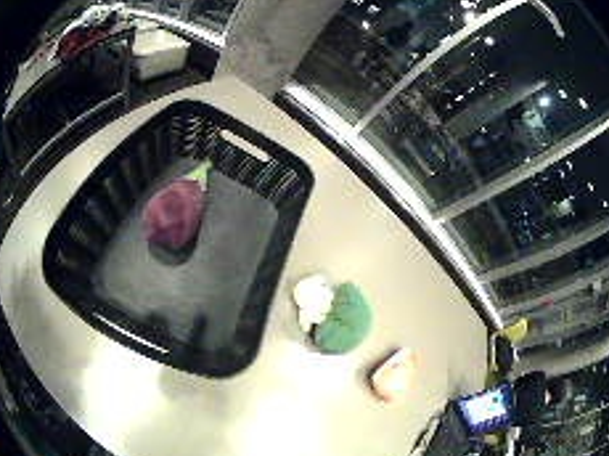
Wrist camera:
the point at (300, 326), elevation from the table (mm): 0
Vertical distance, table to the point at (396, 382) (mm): 67
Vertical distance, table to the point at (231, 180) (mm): 0
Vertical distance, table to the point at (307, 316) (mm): 19
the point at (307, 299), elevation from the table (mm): 36
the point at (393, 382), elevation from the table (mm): 65
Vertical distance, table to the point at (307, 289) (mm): 38
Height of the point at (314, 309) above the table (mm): 33
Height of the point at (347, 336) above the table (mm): 85
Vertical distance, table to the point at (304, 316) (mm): 18
